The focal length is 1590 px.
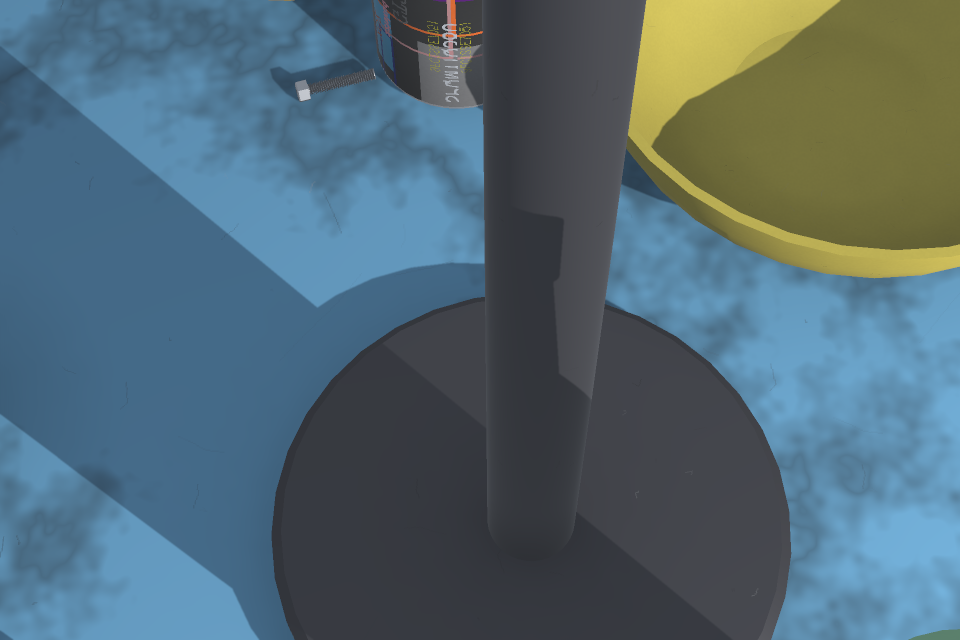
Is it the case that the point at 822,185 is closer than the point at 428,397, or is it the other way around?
the point at 428,397

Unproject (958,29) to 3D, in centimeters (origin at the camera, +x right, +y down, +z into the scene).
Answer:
(15.4, -9.4, 51.3)

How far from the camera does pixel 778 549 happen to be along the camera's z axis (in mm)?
432

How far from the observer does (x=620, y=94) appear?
0.241 metres

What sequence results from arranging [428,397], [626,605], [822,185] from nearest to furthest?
1. [626,605]
2. [428,397]
3. [822,185]

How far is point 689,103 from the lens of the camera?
506 mm

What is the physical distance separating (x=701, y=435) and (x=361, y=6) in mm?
191

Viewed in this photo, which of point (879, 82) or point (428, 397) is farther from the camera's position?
point (879, 82)

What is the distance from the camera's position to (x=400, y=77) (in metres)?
0.505

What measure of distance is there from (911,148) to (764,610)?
163 millimetres

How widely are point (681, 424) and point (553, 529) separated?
0.058 metres

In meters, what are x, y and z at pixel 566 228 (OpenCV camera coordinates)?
(0.015, -0.015, 0.270)

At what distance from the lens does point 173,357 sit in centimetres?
47.4

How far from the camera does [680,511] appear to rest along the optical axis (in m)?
0.437

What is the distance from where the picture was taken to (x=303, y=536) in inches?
17.10

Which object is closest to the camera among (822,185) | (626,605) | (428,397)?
(626,605)

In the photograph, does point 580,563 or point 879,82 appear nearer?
point 580,563

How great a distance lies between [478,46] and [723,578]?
0.174 m

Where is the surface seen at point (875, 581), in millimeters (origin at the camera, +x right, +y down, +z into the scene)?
(110, 73, 442)

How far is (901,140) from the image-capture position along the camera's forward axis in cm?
50.2

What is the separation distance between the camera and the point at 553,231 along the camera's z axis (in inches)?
10.64

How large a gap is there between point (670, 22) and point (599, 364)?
0.402ft

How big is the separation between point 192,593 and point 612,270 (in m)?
0.157
